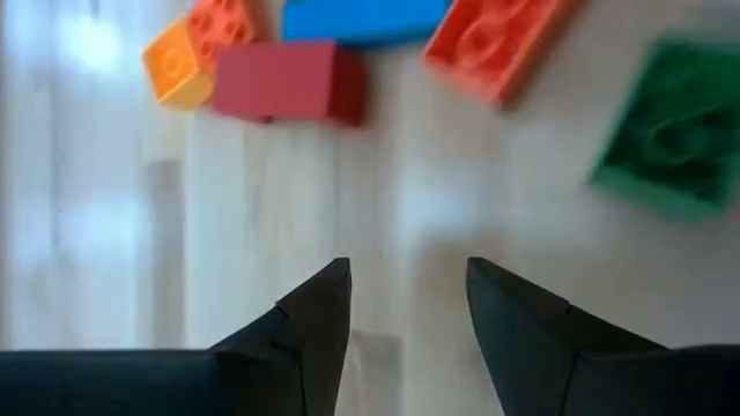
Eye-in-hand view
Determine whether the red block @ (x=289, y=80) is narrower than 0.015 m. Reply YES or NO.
NO.

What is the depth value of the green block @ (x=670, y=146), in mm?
107 mm.

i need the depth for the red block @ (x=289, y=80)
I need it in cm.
14.8 cm.

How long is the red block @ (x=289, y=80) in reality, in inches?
2.6 in.

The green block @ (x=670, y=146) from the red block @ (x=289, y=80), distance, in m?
0.130 m.

